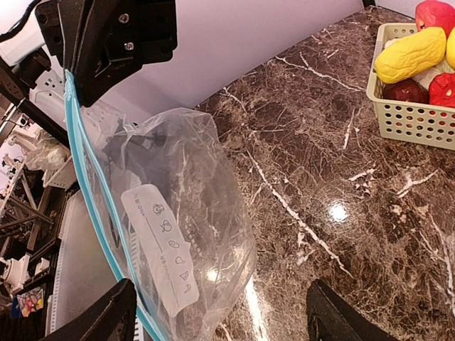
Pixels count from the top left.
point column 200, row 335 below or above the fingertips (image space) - below
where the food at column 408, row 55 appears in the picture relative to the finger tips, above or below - above
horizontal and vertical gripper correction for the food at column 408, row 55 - right by 22.7 centimetres, then up by 12.3 centimetres
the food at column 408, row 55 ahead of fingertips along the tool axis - 19.0 centimetres
